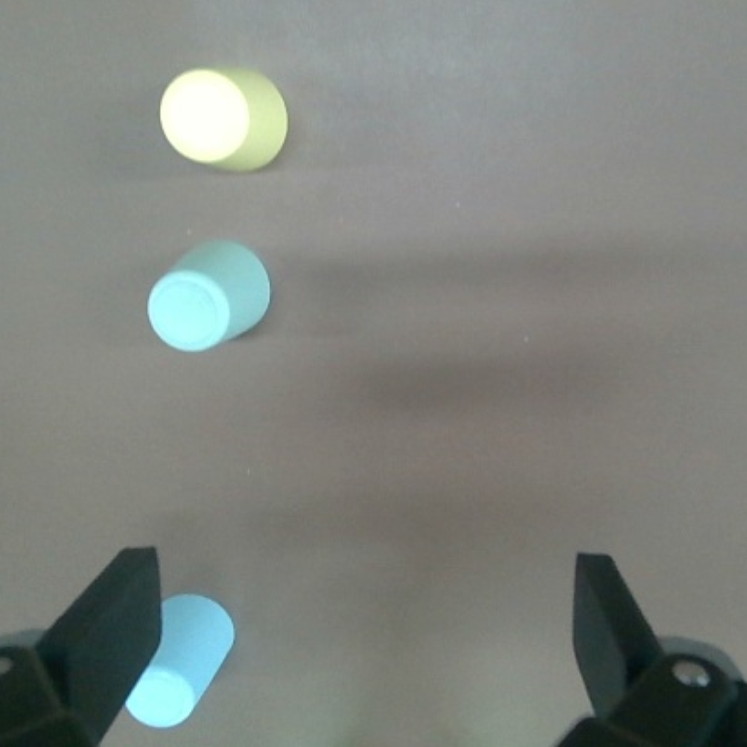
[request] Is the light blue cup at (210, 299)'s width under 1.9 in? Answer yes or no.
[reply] No
